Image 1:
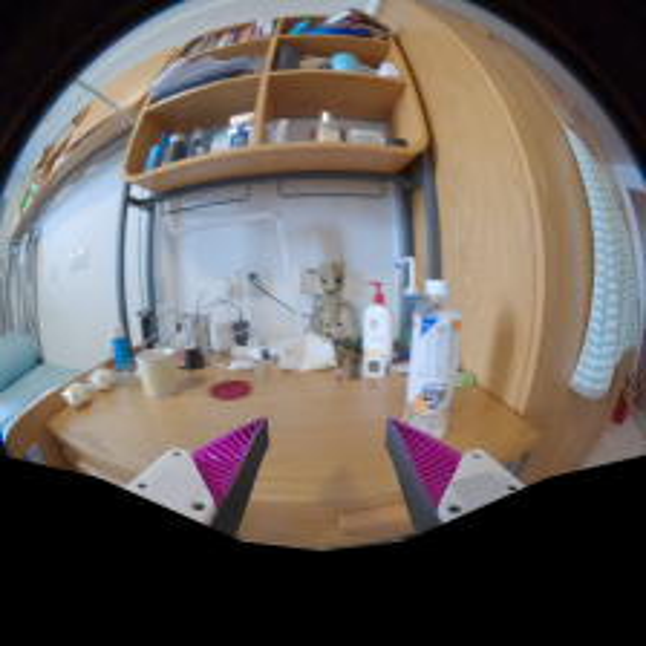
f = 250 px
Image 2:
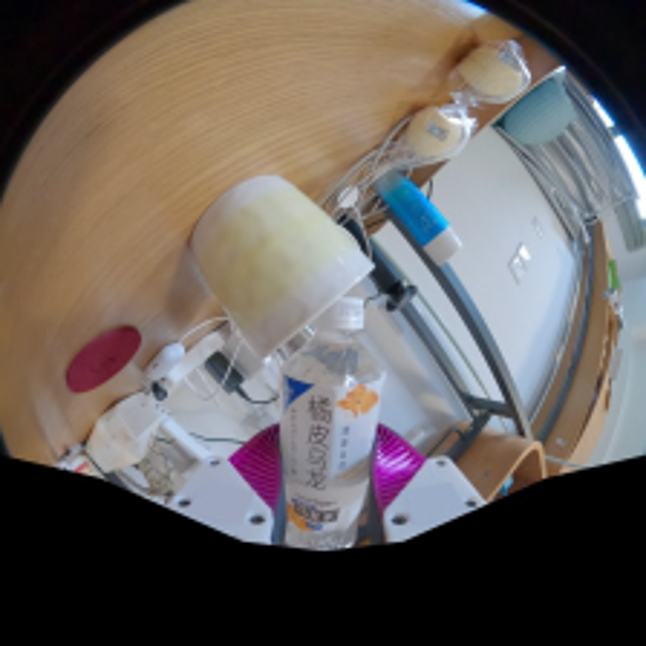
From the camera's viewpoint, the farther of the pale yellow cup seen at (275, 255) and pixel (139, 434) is pixel (139, 434).
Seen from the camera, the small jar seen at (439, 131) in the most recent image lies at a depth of 13.8 centimeters.
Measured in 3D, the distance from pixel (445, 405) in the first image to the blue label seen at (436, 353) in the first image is 7.1 centimeters.
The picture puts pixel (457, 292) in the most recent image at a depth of 33.2 centimeters.
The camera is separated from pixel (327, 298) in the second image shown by 11.1 centimeters.
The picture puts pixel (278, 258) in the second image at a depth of 11.1 centimeters.
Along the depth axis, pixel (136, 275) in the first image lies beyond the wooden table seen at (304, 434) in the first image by 38.8 centimeters.
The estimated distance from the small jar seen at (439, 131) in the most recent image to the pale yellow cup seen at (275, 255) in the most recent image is 16.8 centimeters.
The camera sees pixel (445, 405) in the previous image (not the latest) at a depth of 26.6 centimeters.
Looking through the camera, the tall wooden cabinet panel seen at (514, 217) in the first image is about 29.4 centimeters away.
